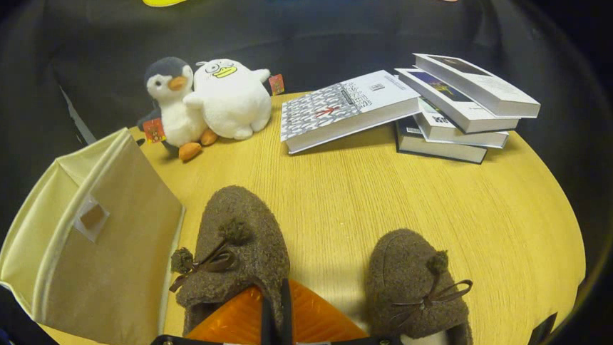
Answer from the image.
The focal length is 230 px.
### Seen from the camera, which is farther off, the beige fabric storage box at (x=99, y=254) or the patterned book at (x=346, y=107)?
The patterned book.

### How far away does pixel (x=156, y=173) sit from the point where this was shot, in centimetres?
26.9 centimeters.

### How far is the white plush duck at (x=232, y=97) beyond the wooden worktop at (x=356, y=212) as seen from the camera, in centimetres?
10.5 centimeters.

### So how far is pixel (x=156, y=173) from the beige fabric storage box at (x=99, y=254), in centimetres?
15.9 centimeters.

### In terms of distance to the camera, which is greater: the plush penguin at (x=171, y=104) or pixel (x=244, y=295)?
The plush penguin at (x=171, y=104).

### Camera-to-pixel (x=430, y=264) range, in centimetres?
15.1 centimeters.

